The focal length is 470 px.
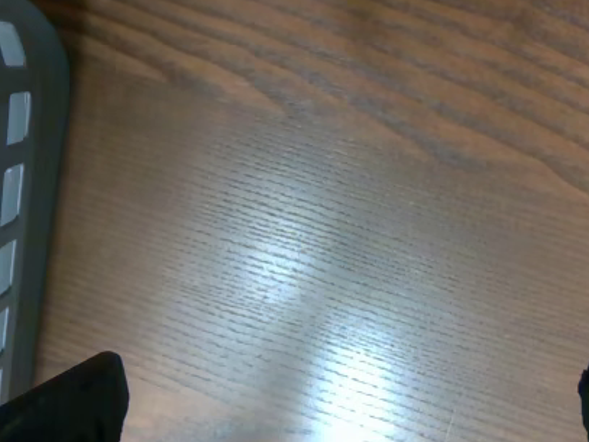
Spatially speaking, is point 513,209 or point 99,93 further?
point 99,93

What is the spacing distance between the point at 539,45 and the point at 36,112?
228 mm

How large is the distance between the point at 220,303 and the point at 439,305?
0.124 m

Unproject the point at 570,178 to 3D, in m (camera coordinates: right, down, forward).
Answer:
(0.139, -0.021, 0.220)

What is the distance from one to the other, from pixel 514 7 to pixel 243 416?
27.4 cm

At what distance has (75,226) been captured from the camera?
27.8 cm

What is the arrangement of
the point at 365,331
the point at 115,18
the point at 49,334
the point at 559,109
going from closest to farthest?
1. the point at 559,109
2. the point at 115,18
3. the point at 365,331
4. the point at 49,334

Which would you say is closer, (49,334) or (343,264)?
(343,264)

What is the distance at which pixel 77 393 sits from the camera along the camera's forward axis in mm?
88

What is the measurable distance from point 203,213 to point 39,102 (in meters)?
0.090

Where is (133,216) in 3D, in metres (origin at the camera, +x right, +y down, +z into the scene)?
(-0.087, -0.002, 0.270)

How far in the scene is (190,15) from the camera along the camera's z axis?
23.1 centimetres

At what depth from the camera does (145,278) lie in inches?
11.07

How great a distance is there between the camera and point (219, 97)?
24.1 centimetres

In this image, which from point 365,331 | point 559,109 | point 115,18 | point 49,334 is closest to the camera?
point 559,109

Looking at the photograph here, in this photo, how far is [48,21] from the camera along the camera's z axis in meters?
0.242

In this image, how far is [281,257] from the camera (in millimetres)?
262

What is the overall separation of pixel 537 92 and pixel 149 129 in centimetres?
19.5

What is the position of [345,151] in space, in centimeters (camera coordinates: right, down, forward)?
(2.6, -3.5, 23.7)

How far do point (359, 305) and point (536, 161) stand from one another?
121 mm

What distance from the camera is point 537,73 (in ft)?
0.685

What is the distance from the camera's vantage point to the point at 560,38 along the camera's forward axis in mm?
203
